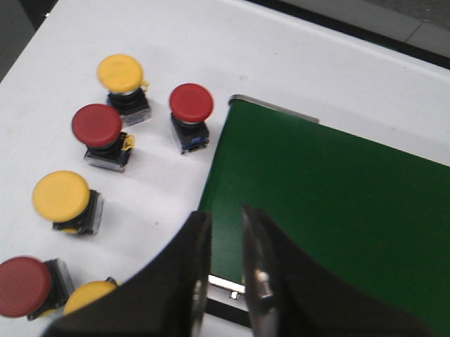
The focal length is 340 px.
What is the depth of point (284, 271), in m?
0.079
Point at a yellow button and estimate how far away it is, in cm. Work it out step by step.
Pixel: (61, 194)
Opposite edges: (43, 177), (79, 213)
Span in the image = √((79 − 43)² + (213 − 177)²) = 51 px
True span ≈ 3.7 cm
Depth = focal length × true span ÷ span in the image = 340 × 3.7 ÷ 51 = 24.7 cm
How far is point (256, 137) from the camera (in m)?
0.292
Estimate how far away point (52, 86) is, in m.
0.361
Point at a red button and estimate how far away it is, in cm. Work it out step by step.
Pixel: (25, 277)
Opposite edges: (25, 257), (25, 314)
Span in the image = 314 − 257 = 57 px
True span ≈ 3.5 cm
Depth = focal length × true span ÷ span in the image = 340 × 3.5 ÷ 57 = 20.9 cm
